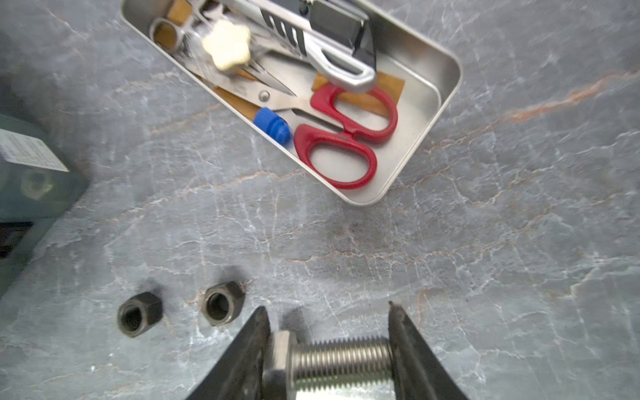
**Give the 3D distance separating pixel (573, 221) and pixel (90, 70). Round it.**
0.34 meters.

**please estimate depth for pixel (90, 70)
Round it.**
0.18 meters.

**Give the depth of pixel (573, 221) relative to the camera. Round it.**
0.12 meters.

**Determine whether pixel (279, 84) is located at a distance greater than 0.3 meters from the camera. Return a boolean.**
False

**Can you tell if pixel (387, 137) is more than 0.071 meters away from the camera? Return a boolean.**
True

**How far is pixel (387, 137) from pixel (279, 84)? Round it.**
0.08 meters.

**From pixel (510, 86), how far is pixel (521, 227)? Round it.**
0.08 meters.

